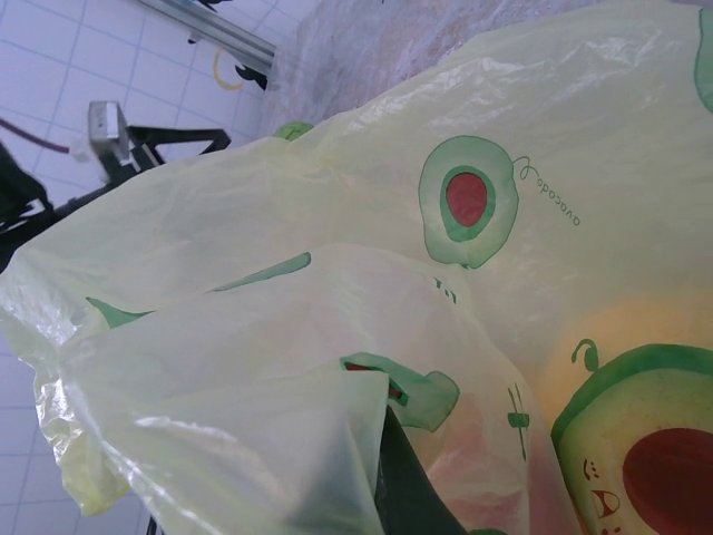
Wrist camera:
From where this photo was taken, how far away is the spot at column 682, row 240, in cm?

16.8 cm

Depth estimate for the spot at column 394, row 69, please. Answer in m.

0.399 m

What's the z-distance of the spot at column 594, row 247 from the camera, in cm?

19.5 cm

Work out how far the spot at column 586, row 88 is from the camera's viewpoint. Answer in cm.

19.4 cm

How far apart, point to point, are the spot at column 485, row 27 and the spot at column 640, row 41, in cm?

14.9 cm

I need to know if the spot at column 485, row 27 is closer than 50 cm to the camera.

yes

